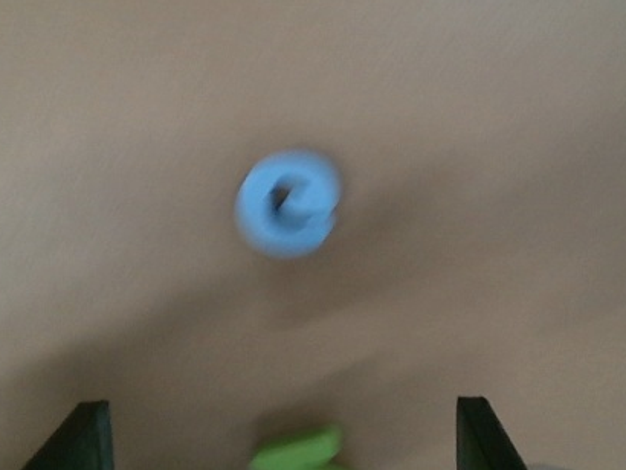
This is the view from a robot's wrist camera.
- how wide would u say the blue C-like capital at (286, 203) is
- roughly 3.2 cm
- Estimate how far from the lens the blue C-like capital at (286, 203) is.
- Looks like 19.3 cm.
